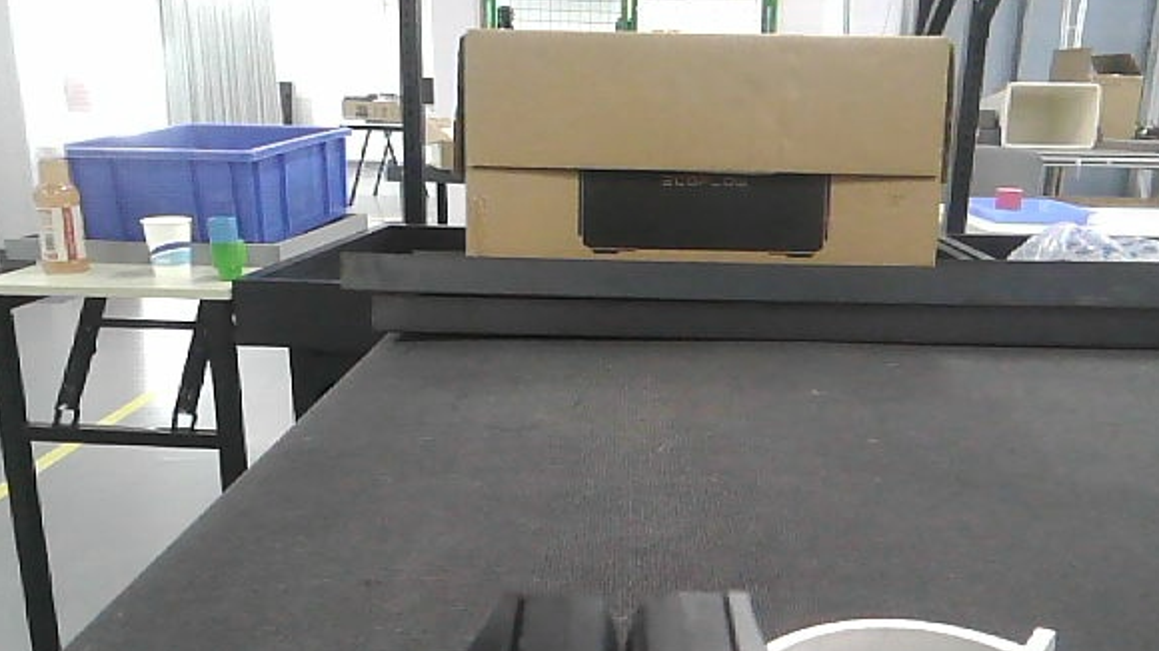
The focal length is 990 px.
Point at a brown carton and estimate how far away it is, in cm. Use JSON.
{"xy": [624, 142], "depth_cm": 95.2}
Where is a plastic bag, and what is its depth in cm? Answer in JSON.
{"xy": [1064, 242], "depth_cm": 171.9}
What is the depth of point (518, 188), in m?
0.967
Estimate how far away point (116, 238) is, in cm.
148.5
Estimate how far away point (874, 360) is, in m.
0.906
